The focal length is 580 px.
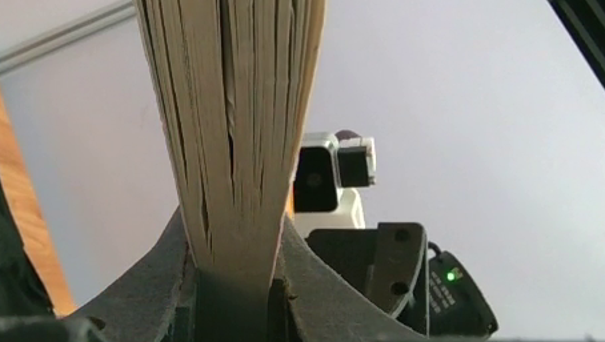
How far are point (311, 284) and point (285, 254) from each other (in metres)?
0.013

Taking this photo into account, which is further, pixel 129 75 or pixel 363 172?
pixel 129 75

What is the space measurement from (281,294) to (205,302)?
0.015 m

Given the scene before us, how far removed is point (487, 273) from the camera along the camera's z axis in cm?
93.4

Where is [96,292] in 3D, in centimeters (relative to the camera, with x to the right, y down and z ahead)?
(-32.4, 19.1, 88.4)

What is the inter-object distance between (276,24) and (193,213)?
0.032 m

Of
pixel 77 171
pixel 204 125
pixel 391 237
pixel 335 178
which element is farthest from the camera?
pixel 77 171

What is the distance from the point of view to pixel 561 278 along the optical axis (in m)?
0.950

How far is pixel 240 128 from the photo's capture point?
8.1 centimetres

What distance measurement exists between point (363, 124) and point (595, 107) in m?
0.391

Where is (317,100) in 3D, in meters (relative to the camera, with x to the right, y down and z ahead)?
(0.023, -0.120, 0.980)

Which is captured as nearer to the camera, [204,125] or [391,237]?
[204,125]

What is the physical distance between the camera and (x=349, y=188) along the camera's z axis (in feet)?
1.109

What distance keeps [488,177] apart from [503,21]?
28.3cm

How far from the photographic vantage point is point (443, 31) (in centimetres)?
102.3

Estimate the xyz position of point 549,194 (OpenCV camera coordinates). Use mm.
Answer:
(394, 37, 976)

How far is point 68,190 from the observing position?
0.916 meters

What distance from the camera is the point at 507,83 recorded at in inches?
39.83

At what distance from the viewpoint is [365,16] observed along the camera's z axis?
1019 mm

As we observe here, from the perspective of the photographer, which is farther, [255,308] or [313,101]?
[313,101]

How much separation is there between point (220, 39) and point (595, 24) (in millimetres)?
3461

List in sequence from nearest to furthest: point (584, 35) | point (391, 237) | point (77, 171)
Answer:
point (391, 237) < point (77, 171) < point (584, 35)

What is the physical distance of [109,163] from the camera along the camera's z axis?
3.058 feet
